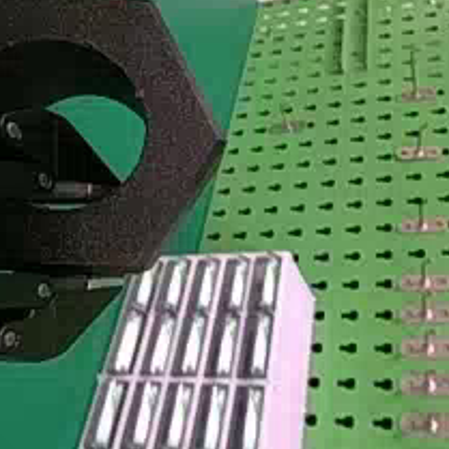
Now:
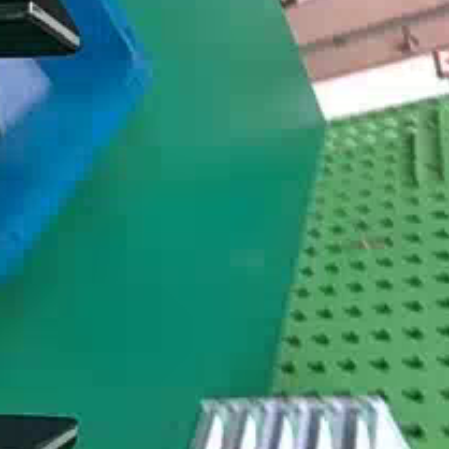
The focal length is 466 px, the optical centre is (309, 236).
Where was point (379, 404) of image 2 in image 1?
[284, 254]
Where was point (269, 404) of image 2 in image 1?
[193, 258]
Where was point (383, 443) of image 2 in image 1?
[285, 283]
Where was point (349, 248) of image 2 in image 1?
[274, 129]
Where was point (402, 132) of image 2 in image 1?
[333, 18]
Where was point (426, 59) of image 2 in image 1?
out of view
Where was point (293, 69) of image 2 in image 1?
out of view
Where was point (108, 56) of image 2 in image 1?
out of view
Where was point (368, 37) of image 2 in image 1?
out of view
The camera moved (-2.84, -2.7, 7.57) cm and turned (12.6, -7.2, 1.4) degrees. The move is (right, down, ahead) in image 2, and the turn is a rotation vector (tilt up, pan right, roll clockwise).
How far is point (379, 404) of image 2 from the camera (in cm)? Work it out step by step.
Match in image 1: (284, 254)
Lens distortion: small
Corrected for the turn = (284, 254) rotated by (-12.6, 7.2, -1.4) degrees = (345, 359)
Shift in y = 359 - 404 = -45 px
Pixels from centre = 359 - 236 = 123 px
Depth = (focal length * move down - pixels from centre * move ahead) / shift = (466 * (-2.7) - 123 * 7.57) / (-45) = (-1258.2 - 931.11) / (-45) = -2189.31 / (-45) = 48.7 cm
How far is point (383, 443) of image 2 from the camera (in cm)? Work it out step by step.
Match in image 1: (285, 283)
Lens distortion: small
Corrected for the turn = (285, 283) rotated by (-12.6, 7.2, -1.4) degrees = (347, 391)
Shift in y = 391 - 443 = -52 px
Pixels from centre = 391 - 236 = 155 px
Depth = (focal length * move down - pixels from centre * move ahead) / shift = (466 * (-2.7) - 155 * 7.57) / (-52) = (-1258.2 - 1173.35) / (-52) = -2431.55 / (-52) = 46.8 cm
